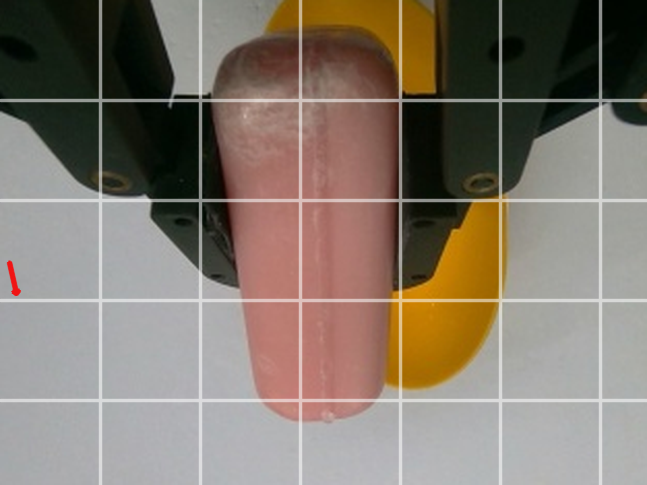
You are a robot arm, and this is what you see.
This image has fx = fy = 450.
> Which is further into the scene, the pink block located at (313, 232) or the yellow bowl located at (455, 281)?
yellow bowl
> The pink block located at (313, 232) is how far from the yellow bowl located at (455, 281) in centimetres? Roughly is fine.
9
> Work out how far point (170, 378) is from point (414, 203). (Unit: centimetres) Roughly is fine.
20
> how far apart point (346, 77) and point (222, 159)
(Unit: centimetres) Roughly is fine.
3
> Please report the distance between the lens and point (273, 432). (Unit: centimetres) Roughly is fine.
24
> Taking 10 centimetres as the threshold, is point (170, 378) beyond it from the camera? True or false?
True
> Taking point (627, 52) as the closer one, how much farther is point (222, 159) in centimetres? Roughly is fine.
3
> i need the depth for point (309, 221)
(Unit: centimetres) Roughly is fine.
8
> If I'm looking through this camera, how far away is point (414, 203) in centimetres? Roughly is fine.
8
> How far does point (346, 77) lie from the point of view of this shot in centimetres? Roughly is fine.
7
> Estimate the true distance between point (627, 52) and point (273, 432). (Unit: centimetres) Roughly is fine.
23
